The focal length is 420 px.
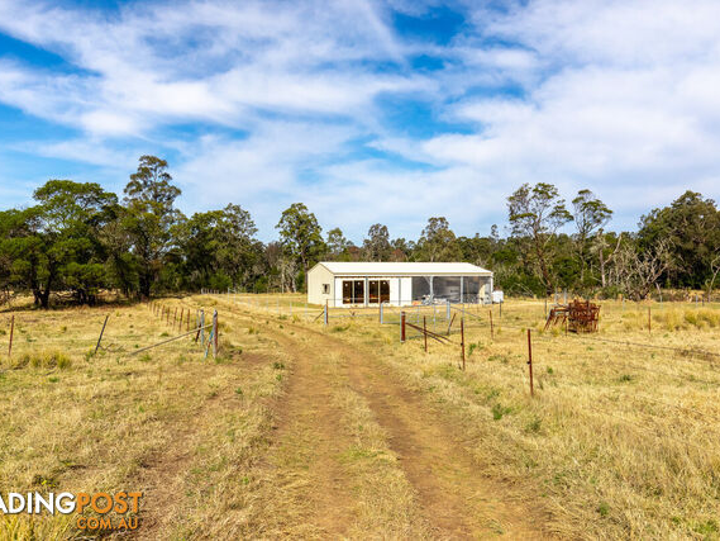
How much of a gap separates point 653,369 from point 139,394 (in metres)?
14.3

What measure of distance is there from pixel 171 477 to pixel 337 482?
2.30 m

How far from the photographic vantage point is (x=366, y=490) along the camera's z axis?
5.56 meters

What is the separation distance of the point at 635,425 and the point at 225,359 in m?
12.0

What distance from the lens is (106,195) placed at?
1779 inches

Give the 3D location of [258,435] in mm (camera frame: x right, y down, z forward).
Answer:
(-1777, 2891, 7301)

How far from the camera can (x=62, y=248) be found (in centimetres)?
3718

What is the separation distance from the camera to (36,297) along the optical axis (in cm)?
3880

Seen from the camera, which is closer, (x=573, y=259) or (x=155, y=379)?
(x=155, y=379)

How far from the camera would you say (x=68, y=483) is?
537 cm

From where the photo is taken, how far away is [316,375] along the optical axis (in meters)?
12.9

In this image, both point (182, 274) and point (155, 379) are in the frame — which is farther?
point (182, 274)

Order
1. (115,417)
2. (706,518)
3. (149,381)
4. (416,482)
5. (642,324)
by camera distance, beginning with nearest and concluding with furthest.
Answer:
(706,518), (416,482), (115,417), (149,381), (642,324)

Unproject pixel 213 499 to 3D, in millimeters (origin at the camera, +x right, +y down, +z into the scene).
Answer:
(-1790, 2795, 5071)

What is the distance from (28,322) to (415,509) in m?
31.3

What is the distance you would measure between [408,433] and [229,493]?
144 inches

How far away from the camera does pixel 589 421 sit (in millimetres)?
7509

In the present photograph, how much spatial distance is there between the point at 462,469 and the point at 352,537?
2497 mm

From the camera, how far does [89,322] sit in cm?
2774

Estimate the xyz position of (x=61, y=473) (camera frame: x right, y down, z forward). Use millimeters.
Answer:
(-4057, 2752, 5646)

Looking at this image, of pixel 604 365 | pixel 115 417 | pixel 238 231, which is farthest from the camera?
pixel 238 231

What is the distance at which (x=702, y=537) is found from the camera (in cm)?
426

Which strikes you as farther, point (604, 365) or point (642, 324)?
point (642, 324)
